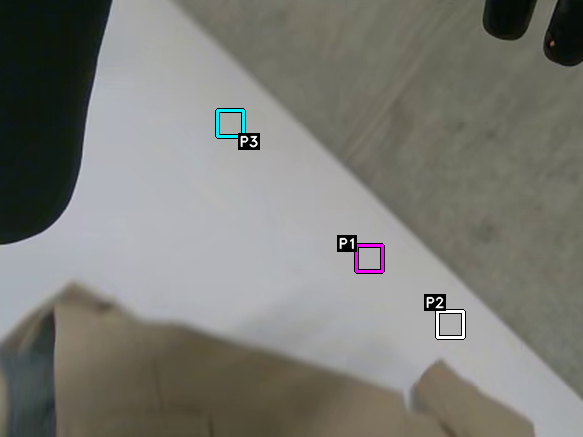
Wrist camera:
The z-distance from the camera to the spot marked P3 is 70.0 cm.
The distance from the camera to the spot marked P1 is 63.7 cm.
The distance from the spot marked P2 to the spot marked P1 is 12.0 cm.
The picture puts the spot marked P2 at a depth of 61.9 cm.
